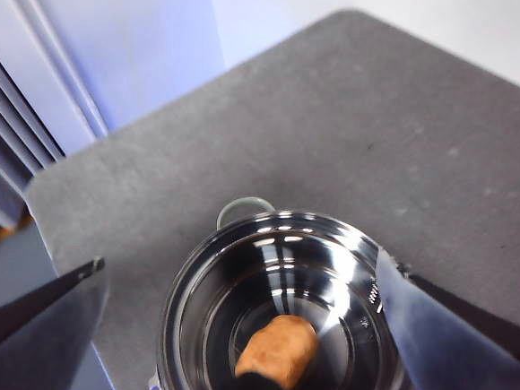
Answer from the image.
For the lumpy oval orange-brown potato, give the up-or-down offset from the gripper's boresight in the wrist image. down 20.6 centimetres
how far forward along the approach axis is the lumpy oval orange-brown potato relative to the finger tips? 18.3 centimetres
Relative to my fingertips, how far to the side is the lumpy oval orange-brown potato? right 3.2 centimetres
